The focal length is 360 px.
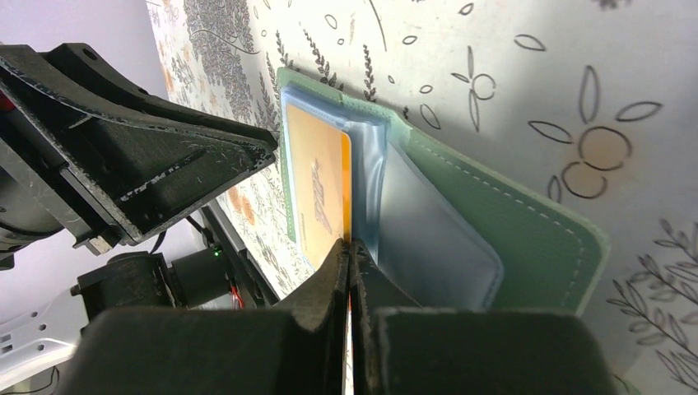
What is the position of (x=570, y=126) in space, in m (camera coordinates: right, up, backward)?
(0.047, 0.016, -0.076)

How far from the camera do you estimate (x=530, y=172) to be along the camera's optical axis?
87mm

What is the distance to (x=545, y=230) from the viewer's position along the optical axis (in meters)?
0.087

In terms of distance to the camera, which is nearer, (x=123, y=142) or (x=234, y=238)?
(x=123, y=142)

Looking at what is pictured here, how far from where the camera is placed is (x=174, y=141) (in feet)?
0.579

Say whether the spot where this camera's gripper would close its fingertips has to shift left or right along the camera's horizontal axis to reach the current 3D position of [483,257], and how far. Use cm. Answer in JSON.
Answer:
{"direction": "right", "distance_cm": 3.9}

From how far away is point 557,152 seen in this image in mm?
80

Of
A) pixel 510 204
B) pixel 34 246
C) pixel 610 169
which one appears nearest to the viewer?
pixel 610 169

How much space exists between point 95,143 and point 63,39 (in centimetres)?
45.7

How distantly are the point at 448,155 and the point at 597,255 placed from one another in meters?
0.046

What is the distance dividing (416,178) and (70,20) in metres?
0.587

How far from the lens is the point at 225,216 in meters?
0.426

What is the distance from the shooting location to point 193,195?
0.190 m

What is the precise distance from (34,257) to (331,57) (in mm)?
715

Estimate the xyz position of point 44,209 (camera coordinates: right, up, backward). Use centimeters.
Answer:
(-15.8, -0.4, -18.0)

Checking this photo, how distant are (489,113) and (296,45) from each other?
4.16 inches

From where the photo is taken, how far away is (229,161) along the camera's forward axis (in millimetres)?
188

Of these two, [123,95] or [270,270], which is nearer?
[123,95]

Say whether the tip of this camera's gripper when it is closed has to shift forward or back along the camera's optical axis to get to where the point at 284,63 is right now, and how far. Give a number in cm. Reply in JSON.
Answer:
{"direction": "forward", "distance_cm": 2.8}

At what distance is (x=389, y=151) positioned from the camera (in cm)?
12.5

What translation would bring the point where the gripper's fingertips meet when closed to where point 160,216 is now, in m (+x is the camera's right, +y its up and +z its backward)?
(-0.102, 0.011, -0.039)

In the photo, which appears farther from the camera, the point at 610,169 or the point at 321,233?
the point at 321,233

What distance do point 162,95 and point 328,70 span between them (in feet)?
1.779

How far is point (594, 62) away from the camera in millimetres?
69

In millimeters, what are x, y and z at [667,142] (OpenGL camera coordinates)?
(56, 11, -63)

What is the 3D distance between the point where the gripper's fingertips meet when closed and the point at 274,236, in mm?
143

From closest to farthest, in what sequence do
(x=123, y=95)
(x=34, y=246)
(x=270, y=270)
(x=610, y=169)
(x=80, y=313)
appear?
(x=610, y=169)
(x=123, y=95)
(x=270, y=270)
(x=80, y=313)
(x=34, y=246)
